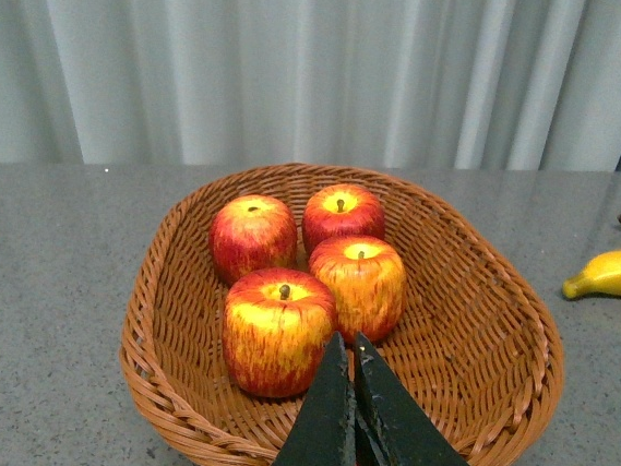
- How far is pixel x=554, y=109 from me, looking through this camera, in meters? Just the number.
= 0.655
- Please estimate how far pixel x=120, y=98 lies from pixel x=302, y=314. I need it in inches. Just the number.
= 21.0
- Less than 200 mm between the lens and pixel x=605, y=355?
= No.
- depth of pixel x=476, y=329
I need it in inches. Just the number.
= 11.0
